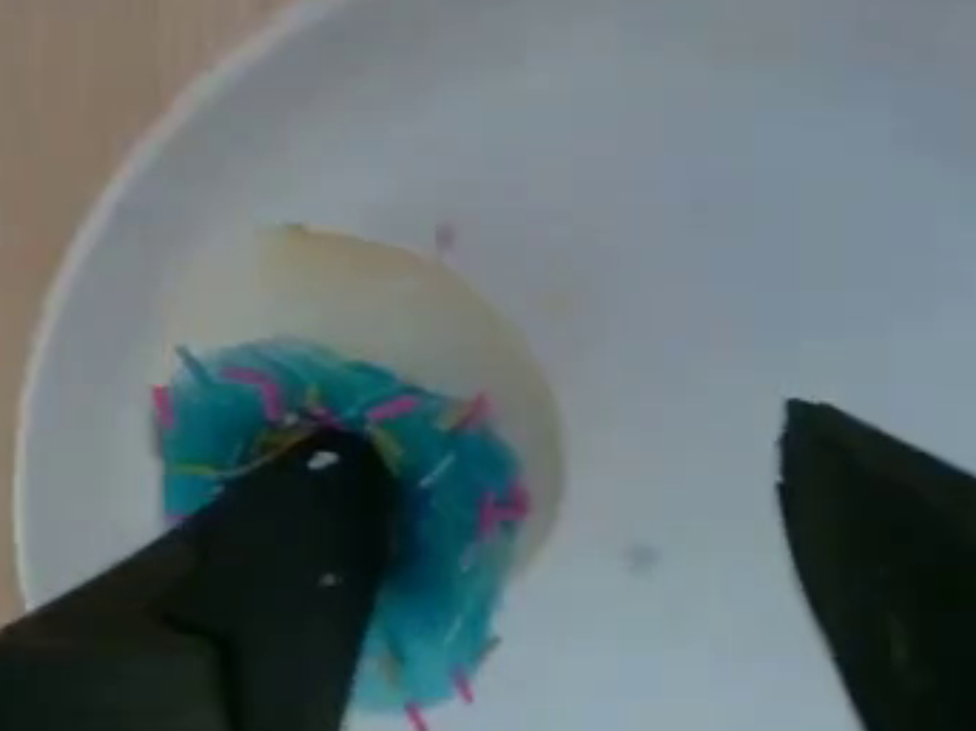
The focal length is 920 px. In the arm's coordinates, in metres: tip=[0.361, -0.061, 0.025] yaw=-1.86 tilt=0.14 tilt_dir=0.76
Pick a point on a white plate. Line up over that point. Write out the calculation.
White plate: at (837, 149)
Going straight down, the gripper lands at: (581, 349)
Gap right in the picture ≈ 0.033 m
Gap up in the picture ≈ 0.031 m
Picture right, in the arm's axes = (cos(yaw), sin(yaw)) = (cos(-1.86), sin(-1.86)) = (-0.285, -0.958)
Picture up, in the arm's axes = (-sin(yaw), cos(yaw)) = (0.958, -0.285)
Move = gap right × picture right + gap up × picture up = 0.033 × (-0.285, -0.958) + 0.031 × (0.958, -0.285) = (0.020, -0.040) m
Goal = tip + move = (0.361, -0.061) + (0.020, -0.040) = (0.381, -0.101) m
Length of the move = √(0.020² + (-0.040)²) = 0.045 m
Lined up before moving (within 0.02 m)? 0.045 ≥ 0.02, so no
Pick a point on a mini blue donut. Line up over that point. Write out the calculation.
Mini blue donut: at (217, 396)
Going straight down, the gripper lands at: (581, 349)
Gap right in the picture ≈ -0.052 m
Gap up in the picture ≈ -0.005 m
Picture right, in the arm's axes = (cos(yaw), sin(yaw)) = (cos(-1.86), sin(-1.86)) = (-0.285, -0.958)
Picture up, in the arm's axes = (-sin(yaw), cos(yaw)) = (0.958, -0.285)
Move = gap right × picture right + gap up × picture up = -0.052 × (-0.285, -0.958) + (-0.005) × (0.958, -0.285) = (0.010, 0.051) m
Goal = tip + move = (0.361, -0.061) + (0.010, 0.051) = (0.371, -0.010) m
Length of the move = √(0.010² + 0.051²) = 0.052 m
Lined up before moving (within 0.02 m)? 0.052 ≥ 0.02, so no
